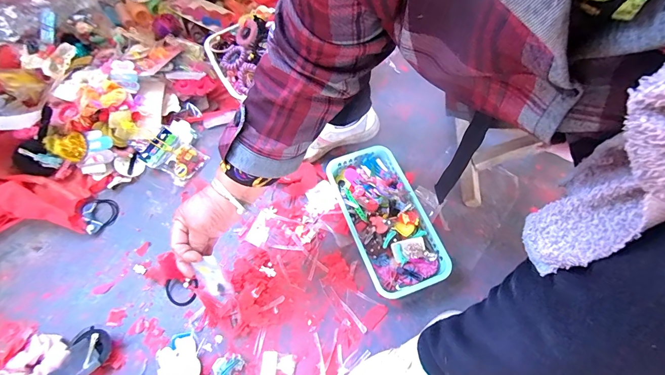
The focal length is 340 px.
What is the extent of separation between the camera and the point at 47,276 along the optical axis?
0.57 metres

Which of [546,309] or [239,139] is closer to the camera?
[546,309]

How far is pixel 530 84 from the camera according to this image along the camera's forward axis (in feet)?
0.63

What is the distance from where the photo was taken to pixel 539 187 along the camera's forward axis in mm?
653

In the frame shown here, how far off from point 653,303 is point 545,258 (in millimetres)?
54

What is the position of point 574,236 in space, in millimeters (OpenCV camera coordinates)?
(137, 28, 191)

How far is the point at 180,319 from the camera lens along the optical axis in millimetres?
542

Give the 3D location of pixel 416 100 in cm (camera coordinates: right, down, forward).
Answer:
(18.4, -18.9, 73.3)

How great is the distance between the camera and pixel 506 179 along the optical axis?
26.10 inches

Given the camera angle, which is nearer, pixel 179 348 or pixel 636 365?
pixel 636 365

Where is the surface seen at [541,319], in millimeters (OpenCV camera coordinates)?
(134, 84, 215)

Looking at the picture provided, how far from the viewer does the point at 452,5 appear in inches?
7.05

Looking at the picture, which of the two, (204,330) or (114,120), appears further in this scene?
(114,120)

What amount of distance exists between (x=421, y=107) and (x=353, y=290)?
16.28 inches

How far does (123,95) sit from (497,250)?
0.75 meters

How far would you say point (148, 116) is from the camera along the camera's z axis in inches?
26.29

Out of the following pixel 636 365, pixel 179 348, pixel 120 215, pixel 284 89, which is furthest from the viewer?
pixel 120 215

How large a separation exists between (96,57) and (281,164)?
2.039 feet

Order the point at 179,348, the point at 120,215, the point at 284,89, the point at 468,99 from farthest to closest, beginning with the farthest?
the point at 120,215 > the point at 179,348 > the point at 284,89 > the point at 468,99

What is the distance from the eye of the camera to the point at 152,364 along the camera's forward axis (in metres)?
0.51

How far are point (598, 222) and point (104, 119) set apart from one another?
743 mm

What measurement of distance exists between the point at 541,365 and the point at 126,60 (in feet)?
2.62

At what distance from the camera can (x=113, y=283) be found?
0.57 metres
